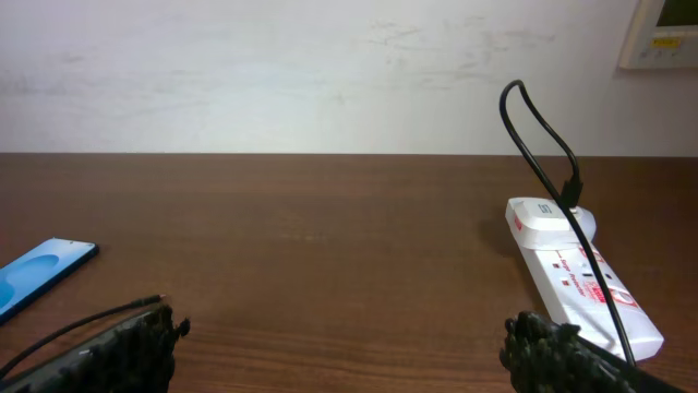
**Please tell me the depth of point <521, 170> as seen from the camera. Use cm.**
54.8 cm

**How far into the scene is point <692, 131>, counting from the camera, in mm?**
549 mm

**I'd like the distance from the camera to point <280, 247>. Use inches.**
15.9 in

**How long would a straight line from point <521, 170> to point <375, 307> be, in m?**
0.363 m

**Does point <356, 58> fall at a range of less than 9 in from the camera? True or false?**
False

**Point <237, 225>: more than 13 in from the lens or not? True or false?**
True

